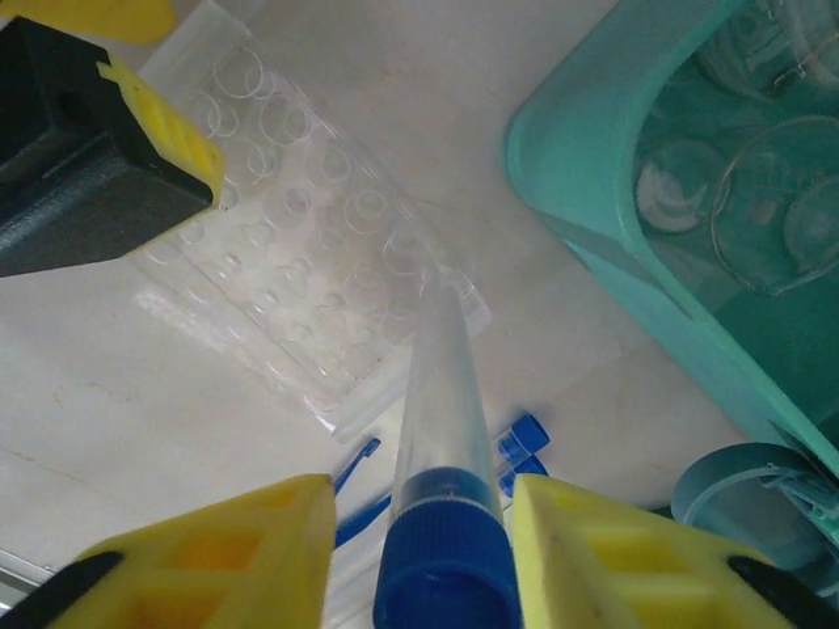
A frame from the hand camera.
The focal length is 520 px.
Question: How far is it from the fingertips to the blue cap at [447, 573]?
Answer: approx 1.0 inches

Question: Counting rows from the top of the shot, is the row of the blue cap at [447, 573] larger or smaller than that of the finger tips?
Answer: larger

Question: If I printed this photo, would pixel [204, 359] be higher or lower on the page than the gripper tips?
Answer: higher

